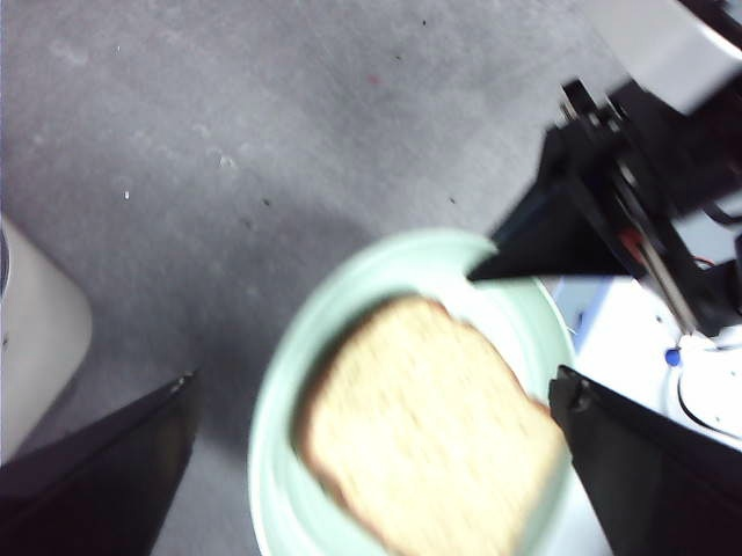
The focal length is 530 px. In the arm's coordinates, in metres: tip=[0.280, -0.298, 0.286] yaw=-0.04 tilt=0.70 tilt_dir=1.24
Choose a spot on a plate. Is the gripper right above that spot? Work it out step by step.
Plate: at (278, 429)
Where the gripper would land: (329, 408)
Offset right in the picture ≈ -0.020 m
Offset up in the picture ≈ -0.008 m
Picture right, in the arm's axes = (cos(yaw), sin(yaw)) = (cos(-0.04), sin(-0.04)) = (0.999, -0.040)
Picture up, in the arm's axes = (-sin(yaw), cos(yaw)) = (0.040, 0.999)
Move = offset right × picture right + offset up × picture up = -0.020 × (0.999, -0.040) + (-0.008) × (0.040, 0.999) = (-0.020, -0.007) m
Goal = tip + move = (0.280, -0.298) + (-0.020, -0.007) = (0.260, -0.305) m
Distance to move = √((-0.020)² + (-0.007)²) = 0.021 m
Lined up (within 0.02 m)? 0.021 ≥ 0.02, so no
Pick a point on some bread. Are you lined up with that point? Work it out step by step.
Bread: at (430, 439)
Where the gripper would land: (329, 408)
Offset right in the picture ≈ 0.044 m
Offset up in the picture ≈ -0.012 m
Picture right, in the arm's axes = (cos(yaw), sin(yaw)) = (cos(-0.04), sin(-0.04)) = (0.999, -0.040)
Picture up, in the arm's axes = (-sin(yaw), cos(yaw)) = (0.040, 0.999)
Move = offset right × picture right + offset up × picture up = 0.044 × (0.999, -0.040) + (-0.012) × (0.040, 0.999) = (0.043, -0.014) m
Goal = tip + move = (0.280, -0.298) + (0.043, -0.014) = (0.323, -0.312) m
Distance to move = √(0.043² + (-0.014)²) = 0.045 m
Lined up (within 0.02 m)? 0.045 ≥ 0.02, so no
